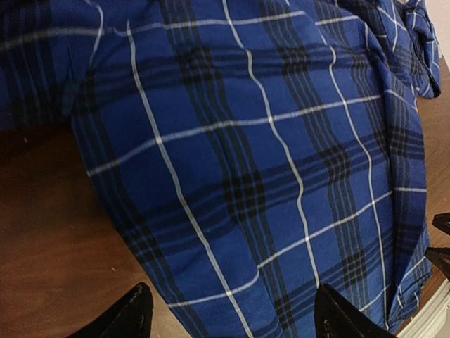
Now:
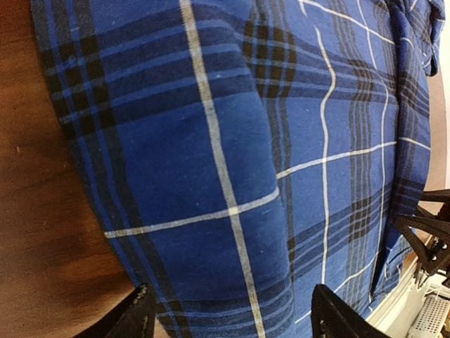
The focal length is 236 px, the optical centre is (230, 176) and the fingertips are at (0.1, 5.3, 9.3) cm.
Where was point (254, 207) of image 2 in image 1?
[240, 290]
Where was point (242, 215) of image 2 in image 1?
[234, 294]
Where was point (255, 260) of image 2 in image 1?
[247, 315]
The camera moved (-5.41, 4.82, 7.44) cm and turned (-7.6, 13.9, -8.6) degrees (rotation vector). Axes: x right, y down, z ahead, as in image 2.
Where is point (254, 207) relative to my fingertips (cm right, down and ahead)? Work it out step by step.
In image 1: (240, 290)
Lens distortion: large, but it has little effect on this depth
Corrected for the turn = (240, 290) rotated by (7.6, -13.9, 8.6) degrees = (169, 252)
Parallax in x = 169 − 254 = -85 px
Pixels from centre = 169 − 230 = -61 px
Depth = (focal length × move right − pixels from centre × move ahead) / parallax = (236 × (-5.41) − (-61) × 7.44) / (-85) = (-1276.76 − (-453.84)) / (-85) = -822.92 / (-85) = 9.7 cm
Right of the camera = (x − centre x) × depth / focal length = (254 − 230) × 9.7 / 236 = 1.0 cm
Down from the camera = (y − centre y) × depth / focal length = (207 − 176) × 9.7 / 236 = 1.3 cm
Offset = (right, down, depth) − fingertips = (1.0, 1.3, 9.7) − (0.1, 5.3, 9.3) = (0.9, -4.0, 0.4) cm
Between the fingers? no
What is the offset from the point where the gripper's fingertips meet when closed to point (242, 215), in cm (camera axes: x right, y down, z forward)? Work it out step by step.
In image 1: (234, 294)
Lens distortion: large, but it has little effect on this depth
Corrected for the turn = (234, 294) rotated by (7.6, -13.9, 8.6) degrees = (162, 255)
Parallax in x = 162 − 242 = -80 px
Pixels from centre = 162 − 230 = -68 px
Depth = (focal length × move right − pixels from centre × move ahead) / parallax = (236 × (-5.41) − (-68) × 7.44) / (-80) = (-1276.76 − (-505.92)) / (-80) = -770.84 / (-80) = 9.6 cm
Right of the camera = (x − centre x) × depth / focal length = (242 − 230) × 9.6 / 236 = 0.5 cm
Down from the camera = (y − centre y) × depth / focal length = (215 − 176) × 9.6 / 236 = 1.6 cm
Offset = (right, down, depth) − fingertips = (0.5, 1.6, 9.6) − (0.1, 5.3, 9.3) = (0.4, -3.7, 0.3) cm
Between the fingers? no
